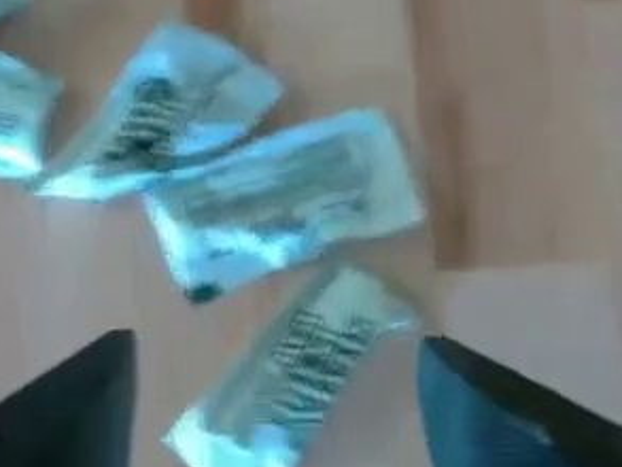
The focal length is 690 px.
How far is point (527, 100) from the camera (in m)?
0.175
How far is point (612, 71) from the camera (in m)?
0.177
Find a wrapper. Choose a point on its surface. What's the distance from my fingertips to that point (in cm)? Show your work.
Where the fingertips would meet: at (289, 373), depth ≈ 11.0 cm
Wrapper: at (194, 94), depth ≈ 16.9 cm
Ahead = object depth - fingertip depth = 16.9 - 11.0 = 5.9 cm
Right of the fingertips ≈ -1.8 cm
Down from the fingertips ≈ -5.8 cm
Total distance = sqrt(ahead^2 + right^2 + down^2) = sqrt(5.9^2 + (-1.8)^2 + (-5.8)^2) = 8.5 cm
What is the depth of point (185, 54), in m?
0.170
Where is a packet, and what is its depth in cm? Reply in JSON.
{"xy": [243, 436], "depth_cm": 14.8}
